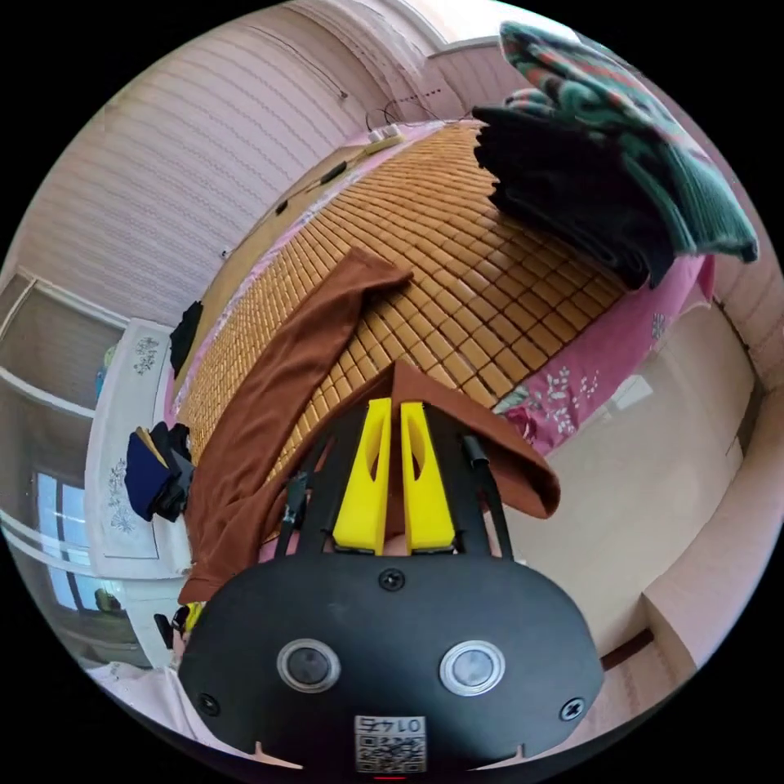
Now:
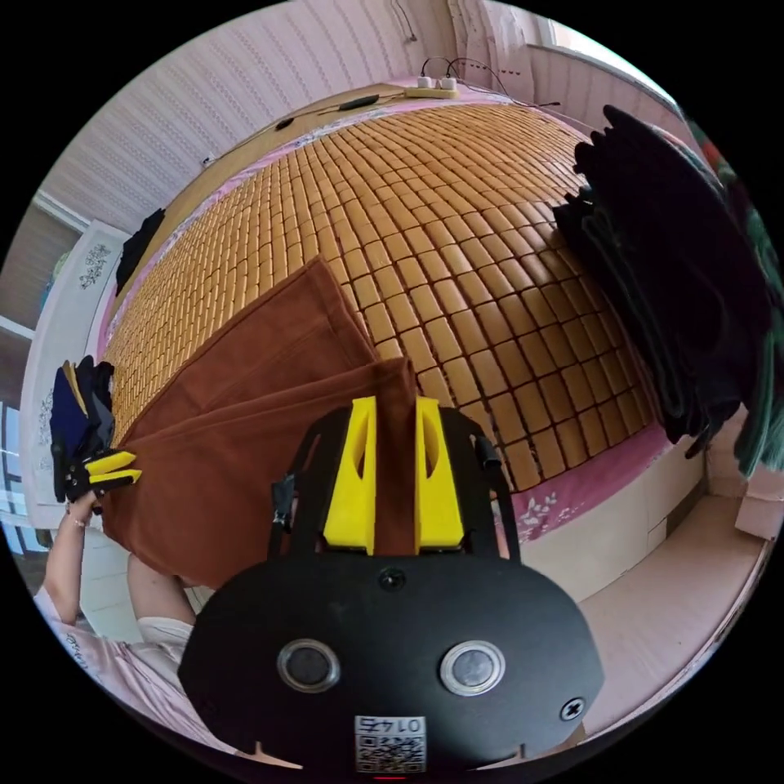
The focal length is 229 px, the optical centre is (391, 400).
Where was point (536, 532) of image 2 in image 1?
[571, 409]
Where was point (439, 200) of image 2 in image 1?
[419, 226]
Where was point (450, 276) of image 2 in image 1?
[441, 267]
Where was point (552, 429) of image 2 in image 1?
[540, 324]
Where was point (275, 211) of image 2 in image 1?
[311, 272]
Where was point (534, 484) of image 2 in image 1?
[544, 362]
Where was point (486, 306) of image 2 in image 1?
[468, 274]
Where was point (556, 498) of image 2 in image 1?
[568, 370]
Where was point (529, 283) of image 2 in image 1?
[492, 250]
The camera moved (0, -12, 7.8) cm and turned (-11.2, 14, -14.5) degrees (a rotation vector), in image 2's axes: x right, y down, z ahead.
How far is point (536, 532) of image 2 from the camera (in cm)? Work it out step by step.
In image 1: (571, 409)
Lens distortion: too large to triangulate
Depth by eye ≈ 17.5 cm
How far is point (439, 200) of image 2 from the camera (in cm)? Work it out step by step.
In image 1: (419, 226)
Lens distortion: too large to triangulate
Depth by eye ≈ 22.4 cm
